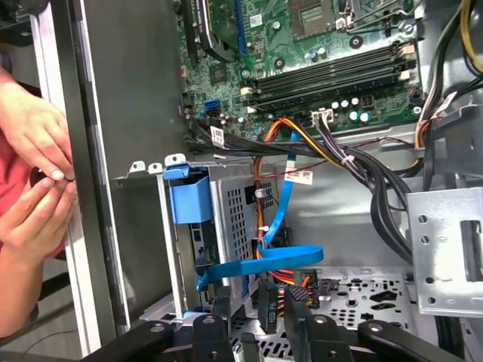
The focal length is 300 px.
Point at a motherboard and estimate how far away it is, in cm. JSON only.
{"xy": [262, 60], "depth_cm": 32.0}
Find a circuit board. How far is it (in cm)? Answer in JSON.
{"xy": [290, 35], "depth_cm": 30.5}
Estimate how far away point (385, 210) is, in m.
0.194
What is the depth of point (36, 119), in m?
0.443
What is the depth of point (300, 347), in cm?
10.8
